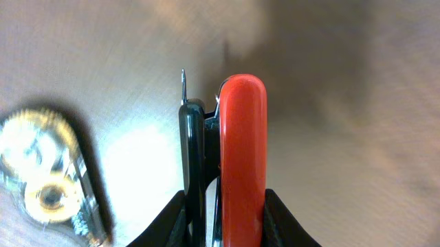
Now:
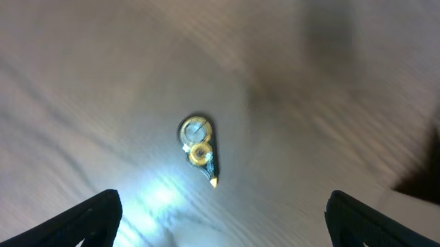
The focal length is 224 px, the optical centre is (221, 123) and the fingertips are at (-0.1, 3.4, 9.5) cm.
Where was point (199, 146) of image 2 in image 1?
[47, 184]
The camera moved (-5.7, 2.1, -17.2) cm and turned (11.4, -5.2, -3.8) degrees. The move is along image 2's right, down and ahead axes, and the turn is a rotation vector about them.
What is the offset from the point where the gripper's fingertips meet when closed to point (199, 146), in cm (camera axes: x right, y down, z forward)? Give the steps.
In image 1: (47, 184)
Lens distortion: small
Without the rotation = (47, 184) rotated by (-11.4, 5.2, 3.8) degrees = (62, 218)
Shift in x = 62 - 199 = -137 px
Pixels from centre = 62 - 221 = -159 px
Depth = (focal length × move right - pixels from centre × move ahead) / shift = (224 × (-5.7) - (-159) × (-17.2)) / (-137) = (-1276.8 - 2734.8) / (-137) = -4011.6 / (-137) = 29.3 cm
Right of the camera = (x - centre x) × depth / focal length = (199 - 221) × 29.3 / 224 = -2.9 cm
Down from the camera = (y - centre y) × depth / focal length = (146 - 123) × 29.3 / 224 = 3.0 cm
From the fingertips = (right, down, depth) - fingertips = (-2.9, 3.0, 29.3) - (-0.1, 3.4, 9.5) = (-2.8, -0.4, 19.8) cm
Between the fingers? no
